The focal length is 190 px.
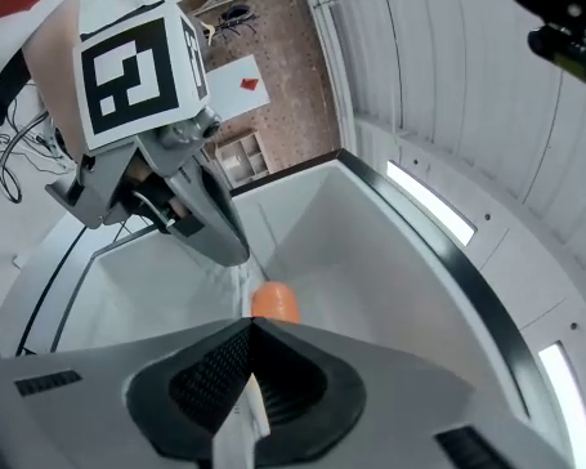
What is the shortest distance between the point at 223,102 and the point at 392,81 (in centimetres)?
184.7

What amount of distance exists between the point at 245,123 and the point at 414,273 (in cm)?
278.8

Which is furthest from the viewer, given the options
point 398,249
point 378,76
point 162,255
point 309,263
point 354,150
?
point 354,150

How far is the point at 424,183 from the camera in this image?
170.9cm

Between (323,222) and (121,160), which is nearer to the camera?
(121,160)

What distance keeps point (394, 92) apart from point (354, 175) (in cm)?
235.3

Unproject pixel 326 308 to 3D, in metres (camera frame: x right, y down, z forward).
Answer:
(0.058, 0.123, 0.321)

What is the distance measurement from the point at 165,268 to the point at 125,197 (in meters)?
0.175

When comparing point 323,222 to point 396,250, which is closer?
point 396,250

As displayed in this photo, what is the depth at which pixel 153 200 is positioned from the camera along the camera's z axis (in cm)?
10.7

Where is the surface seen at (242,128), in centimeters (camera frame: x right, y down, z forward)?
(-64.8, -146.9, 238.7)

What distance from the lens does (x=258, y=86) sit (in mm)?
1630

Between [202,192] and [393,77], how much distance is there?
2.575 meters

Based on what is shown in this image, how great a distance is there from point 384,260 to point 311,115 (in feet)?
9.670

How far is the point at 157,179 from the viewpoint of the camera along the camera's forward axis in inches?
4.05

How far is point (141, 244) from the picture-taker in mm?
221

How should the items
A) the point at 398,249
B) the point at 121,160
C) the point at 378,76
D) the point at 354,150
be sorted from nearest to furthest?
1. the point at 121,160
2. the point at 398,249
3. the point at 378,76
4. the point at 354,150

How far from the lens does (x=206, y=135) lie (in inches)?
5.22

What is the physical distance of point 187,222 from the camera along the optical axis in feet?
0.385

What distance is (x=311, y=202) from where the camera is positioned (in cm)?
26.3

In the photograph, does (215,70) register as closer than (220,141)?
Yes

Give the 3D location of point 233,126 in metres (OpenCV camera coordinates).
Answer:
(-0.763, -1.474, 2.333)

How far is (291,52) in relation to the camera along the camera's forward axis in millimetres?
1913
